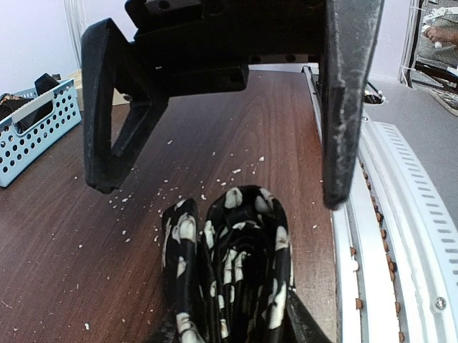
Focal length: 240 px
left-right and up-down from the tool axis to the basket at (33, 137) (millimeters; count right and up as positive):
(-302, 30)
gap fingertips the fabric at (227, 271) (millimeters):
16
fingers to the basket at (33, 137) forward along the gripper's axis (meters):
0.199
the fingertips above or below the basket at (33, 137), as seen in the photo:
below
